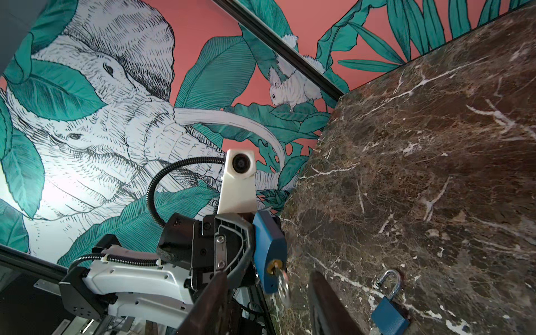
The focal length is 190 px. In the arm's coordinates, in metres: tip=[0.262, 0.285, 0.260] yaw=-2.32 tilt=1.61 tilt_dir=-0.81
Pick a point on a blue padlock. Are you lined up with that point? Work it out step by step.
Blue padlock: at (391, 323)
Going straight down, the gripper lands: below the picture
Error right in the picture ≈ -0.048 m
Error up in the picture ≈ 0.084 m
Picture right, in the arm's axes = (cos(yaw), sin(yaw)) = (cos(-2.32), sin(-2.32)) = (-0.681, -0.732)
Picture up, in the arm's axes = (-sin(yaw), cos(yaw)) = (0.732, -0.681)
Move = error right × picture right + error up × picture up = -0.048 × (-0.681, -0.732) + 0.084 × (0.732, -0.681) = (0.094, -0.022) m
New position = tip + move = (0.262, 0.285) + (0.094, -0.022) = (0.356, 0.263) m
Length of the move = √(0.094² + (-0.022)²) = 0.097 m
Lined up (within 0.02 m)? 0.097 ≥ 0.02, so no
